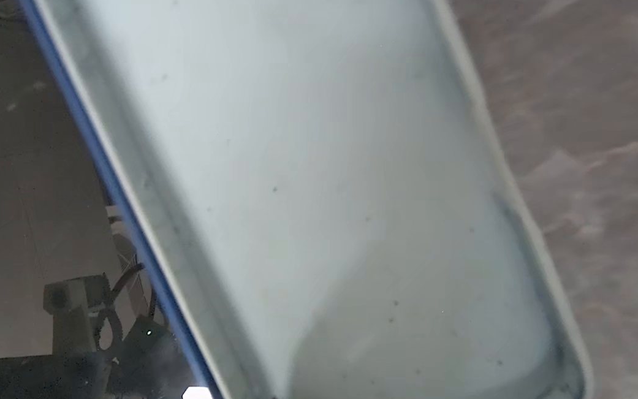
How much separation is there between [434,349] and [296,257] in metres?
0.037

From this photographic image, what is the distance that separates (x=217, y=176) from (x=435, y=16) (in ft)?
0.187

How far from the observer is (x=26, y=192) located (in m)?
0.104

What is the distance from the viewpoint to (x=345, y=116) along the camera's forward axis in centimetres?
8.9

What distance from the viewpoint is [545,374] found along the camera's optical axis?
9.2 cm

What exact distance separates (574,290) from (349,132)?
57 mm

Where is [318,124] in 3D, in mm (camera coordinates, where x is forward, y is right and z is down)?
(90, 0, -16)

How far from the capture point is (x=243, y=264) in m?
0.098

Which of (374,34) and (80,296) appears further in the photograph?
(80,296)

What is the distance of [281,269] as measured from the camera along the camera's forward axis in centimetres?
9.7

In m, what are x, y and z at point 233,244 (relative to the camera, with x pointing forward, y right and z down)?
(0.097, -0.021, 0.010)

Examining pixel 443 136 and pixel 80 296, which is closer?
pixel 443 136

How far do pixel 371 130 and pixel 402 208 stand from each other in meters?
0.017

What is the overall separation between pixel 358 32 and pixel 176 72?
0.138 ft

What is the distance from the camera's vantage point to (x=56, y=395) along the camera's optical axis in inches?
4.48

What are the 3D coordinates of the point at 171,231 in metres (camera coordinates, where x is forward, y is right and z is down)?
(0.098, -0.036, 0.007)

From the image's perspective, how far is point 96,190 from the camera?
0.332 ft

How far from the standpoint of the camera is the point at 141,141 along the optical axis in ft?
0.318

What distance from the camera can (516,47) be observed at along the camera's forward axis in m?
0.083
